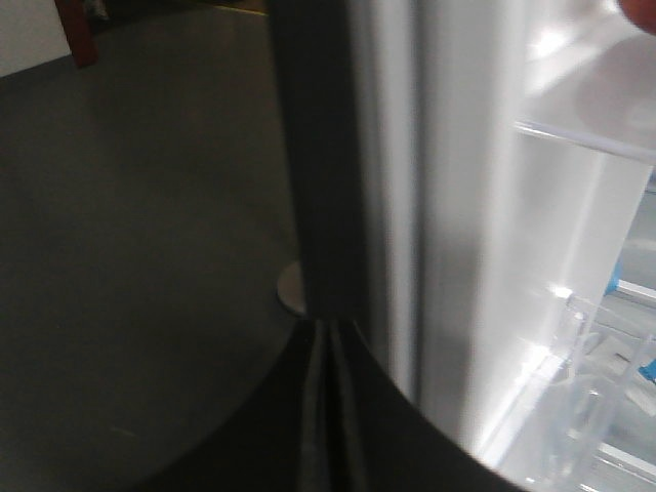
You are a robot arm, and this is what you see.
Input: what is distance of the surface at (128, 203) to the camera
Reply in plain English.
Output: Depth: 2.07 m.
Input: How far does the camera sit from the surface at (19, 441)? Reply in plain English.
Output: Around 1.22 m.
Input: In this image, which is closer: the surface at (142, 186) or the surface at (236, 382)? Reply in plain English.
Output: Closer: the surface at (236, 382)
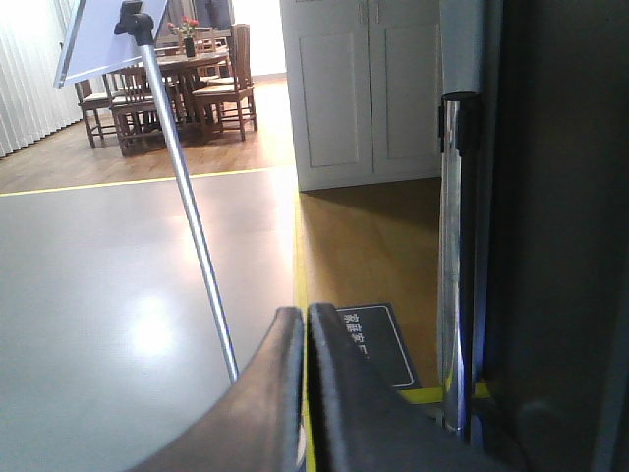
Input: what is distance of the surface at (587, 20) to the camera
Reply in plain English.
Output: Depth: 0.75 m.
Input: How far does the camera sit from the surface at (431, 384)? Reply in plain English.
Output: Around 1.45 m.
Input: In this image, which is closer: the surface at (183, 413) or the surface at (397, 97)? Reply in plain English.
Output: Closer: the surface at (183, 413)
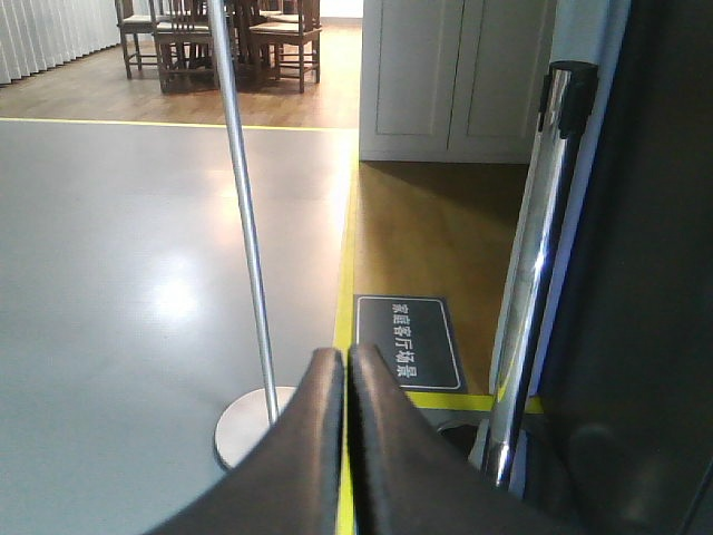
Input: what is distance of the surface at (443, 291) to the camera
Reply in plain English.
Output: Depth: 1.92 m.
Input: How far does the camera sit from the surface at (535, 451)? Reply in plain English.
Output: Around 1.24 m.
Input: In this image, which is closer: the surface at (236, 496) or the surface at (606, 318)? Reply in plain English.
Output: Closer: the surface at (236, 496)
